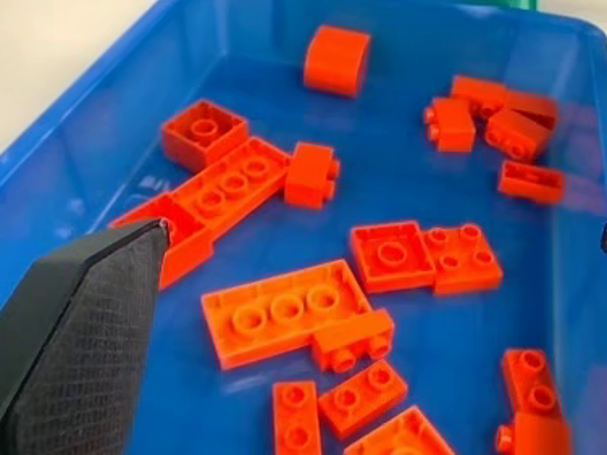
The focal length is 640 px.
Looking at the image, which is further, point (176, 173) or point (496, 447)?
point (176, 173)

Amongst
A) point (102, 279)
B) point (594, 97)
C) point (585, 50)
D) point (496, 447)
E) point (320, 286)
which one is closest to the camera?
point (102, 279)

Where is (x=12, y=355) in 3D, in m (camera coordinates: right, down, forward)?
(-0.029, 0.013, 0.064)

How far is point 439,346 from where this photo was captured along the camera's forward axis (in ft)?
0.799

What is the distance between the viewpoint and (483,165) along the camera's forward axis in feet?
1.047

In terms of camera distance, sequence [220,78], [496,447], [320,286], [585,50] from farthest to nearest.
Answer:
[220,78]
[585,50]
[320,286]
[496,447]

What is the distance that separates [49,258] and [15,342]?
16 millimetres

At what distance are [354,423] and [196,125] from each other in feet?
0.522

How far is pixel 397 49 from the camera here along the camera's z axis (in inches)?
14.04

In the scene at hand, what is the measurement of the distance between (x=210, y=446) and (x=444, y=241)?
12.3 cm

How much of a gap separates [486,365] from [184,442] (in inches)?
4.42

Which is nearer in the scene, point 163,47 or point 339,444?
point 339,444

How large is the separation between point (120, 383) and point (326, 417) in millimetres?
146

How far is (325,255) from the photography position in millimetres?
272

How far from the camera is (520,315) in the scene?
255 millimetres

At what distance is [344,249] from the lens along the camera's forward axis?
0.276m

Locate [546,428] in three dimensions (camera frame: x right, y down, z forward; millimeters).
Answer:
(81, 67, 210)

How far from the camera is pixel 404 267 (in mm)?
261

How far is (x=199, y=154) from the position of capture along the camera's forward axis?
29.1cm

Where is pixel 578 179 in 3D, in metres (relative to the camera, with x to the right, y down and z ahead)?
(0.120, -0.021, 0.272)

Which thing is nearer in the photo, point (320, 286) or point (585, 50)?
point (320, 286)

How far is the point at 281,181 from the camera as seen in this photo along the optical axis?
290 millimetres

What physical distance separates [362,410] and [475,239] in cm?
9.2
